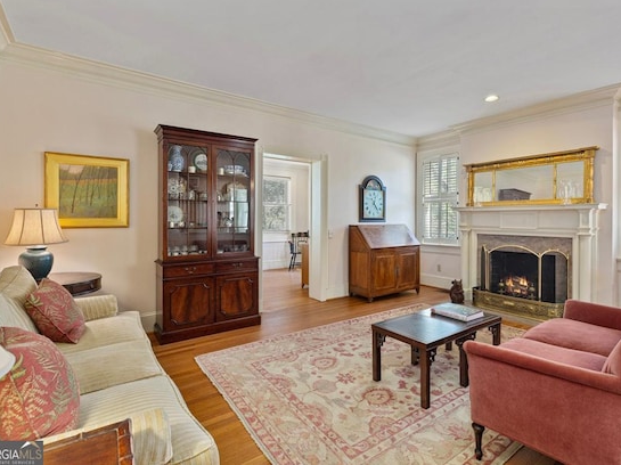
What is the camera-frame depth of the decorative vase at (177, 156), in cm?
365.8
